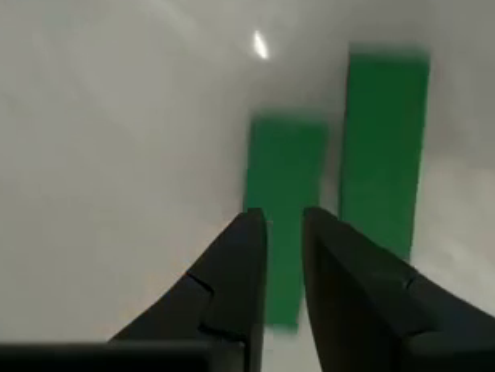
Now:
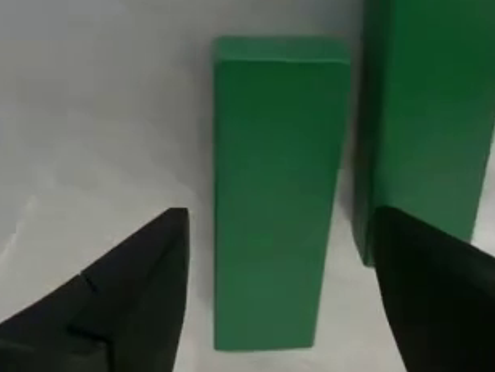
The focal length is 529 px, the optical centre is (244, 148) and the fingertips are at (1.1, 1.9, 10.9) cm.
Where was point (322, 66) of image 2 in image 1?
[312, 132]
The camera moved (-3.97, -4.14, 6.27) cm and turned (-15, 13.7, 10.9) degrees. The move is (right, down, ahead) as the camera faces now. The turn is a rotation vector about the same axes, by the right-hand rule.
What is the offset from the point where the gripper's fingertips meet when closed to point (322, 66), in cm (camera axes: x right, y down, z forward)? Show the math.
In image 1: (312, 132)
Lens distortion: small
Without the rotation = (312, 132) rotated by (15, -13.7, -10.9) degrees = (167, -12)
Disparity in x = 167 - 322 = -155 px
Pixels from centre = 167 - 244 = -77 px
Depth = (focal length * move right - pixels from centre * move ahead) / disparity = (529 * (-3.97) - (-77) * 6.27) / (-155) = (-2100.13 - (-482.79)) / (-155) = -1617.34 / (-155) = 10.4 cm
Right of the camera = (x - centre x) * depth / focal length = (322 - 244) * 10.4 / 529 = 1.5 cm
Down from the camera = (y - centre y) * depth / focal length = (66 - 148) * 10.4 / 529 = -1.6 cm
Offset = (right, down, depth) - fingertips = (1.5, -1.6, 10.4) - (1.1, 1.9, 10.9) = (0.4, -3.5, -0.5) cm
Between the fingers? no
